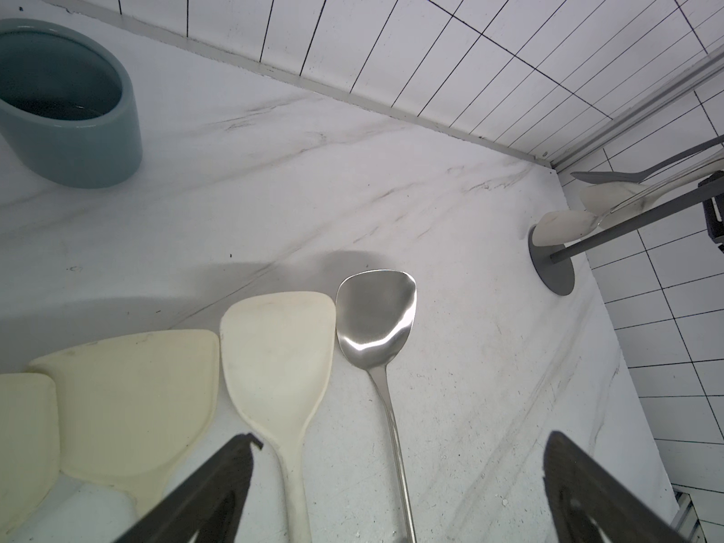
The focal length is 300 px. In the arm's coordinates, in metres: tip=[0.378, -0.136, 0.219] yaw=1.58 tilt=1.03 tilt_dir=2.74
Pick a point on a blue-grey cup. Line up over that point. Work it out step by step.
Blue-grey cup: pixel (54, 103)
Spot straight below the gripper: (252, 431)
Gap right in the image ≈ -0.178 m
Gap up in the image ≈ 0.206 m
Image right, in the arm's axes = (cos(yaw), sin(yaw)) = (cos(1.58), sin(1.58)) = (-0.009, 1.000)
Image up, in the arm's axes = (-sin(yaw), cos(yaw)) = (-1.000, -0.009)
Move = gap right * image right + gap up * image up = -0.178 * (-0.009, 1.000) + 0.206 * (-1.000, -0.009) = (-0.204, -0.180) m
Goal = tip + move = (0.378, -0.136) + (-0.204, -0.180) = (0.174, -0.316) m
Length of the move = sqrt((-0.204)^2 + (-0.180)^2) = 0.272 m
Lined up already (within 0.02 m)? 0.272 >= 0.02, so no
